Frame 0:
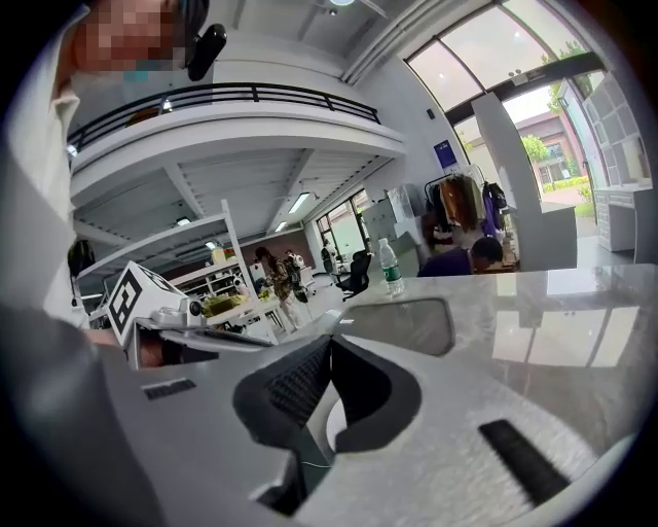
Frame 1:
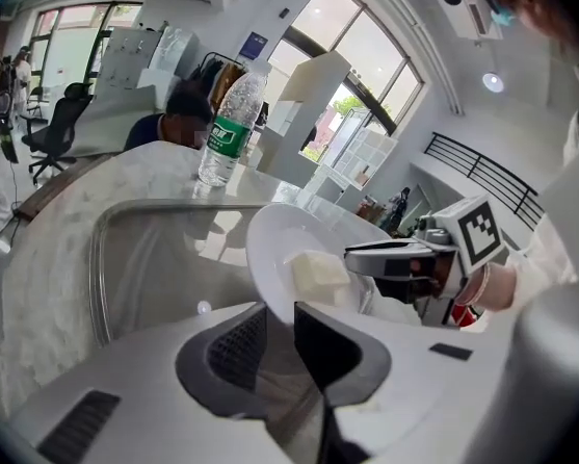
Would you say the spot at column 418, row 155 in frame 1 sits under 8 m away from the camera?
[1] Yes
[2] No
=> 1
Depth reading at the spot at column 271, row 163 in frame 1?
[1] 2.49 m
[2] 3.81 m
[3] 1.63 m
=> 3
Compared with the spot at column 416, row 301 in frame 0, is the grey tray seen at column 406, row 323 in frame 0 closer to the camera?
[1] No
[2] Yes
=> 2
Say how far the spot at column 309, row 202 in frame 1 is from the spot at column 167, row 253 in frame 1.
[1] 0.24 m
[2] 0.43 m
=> 2
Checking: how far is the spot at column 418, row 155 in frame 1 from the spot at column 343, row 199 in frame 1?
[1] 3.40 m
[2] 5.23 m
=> 1
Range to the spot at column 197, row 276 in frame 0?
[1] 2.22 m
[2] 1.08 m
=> 2
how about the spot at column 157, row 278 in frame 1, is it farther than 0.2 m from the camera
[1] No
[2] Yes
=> 1
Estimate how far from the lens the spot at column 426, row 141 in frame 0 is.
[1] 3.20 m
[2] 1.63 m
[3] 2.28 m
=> 3
